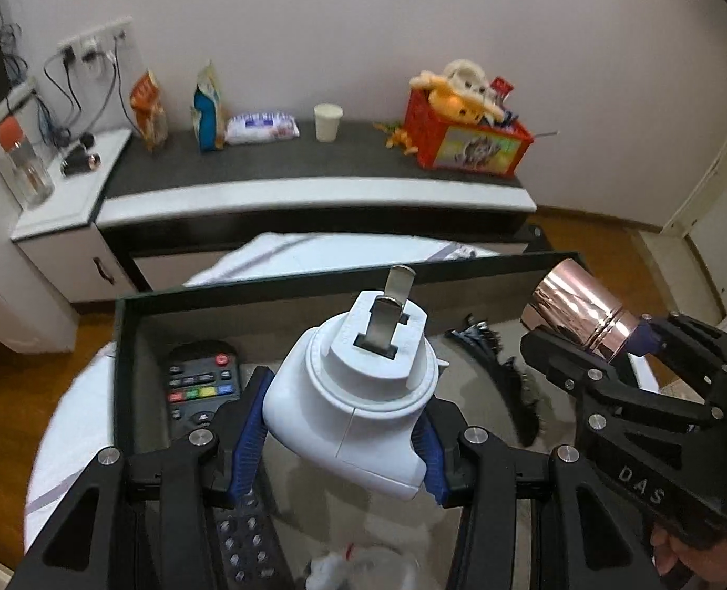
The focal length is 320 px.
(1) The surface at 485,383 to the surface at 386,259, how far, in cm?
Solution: 11 cm.
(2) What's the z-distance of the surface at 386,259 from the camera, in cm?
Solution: 23 cm.
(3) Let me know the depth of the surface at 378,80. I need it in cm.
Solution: 79 cm.
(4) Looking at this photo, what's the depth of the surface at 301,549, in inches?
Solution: 5 in.
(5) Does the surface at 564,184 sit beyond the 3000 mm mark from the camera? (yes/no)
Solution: No.
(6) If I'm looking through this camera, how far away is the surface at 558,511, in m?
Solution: 0.05 m.
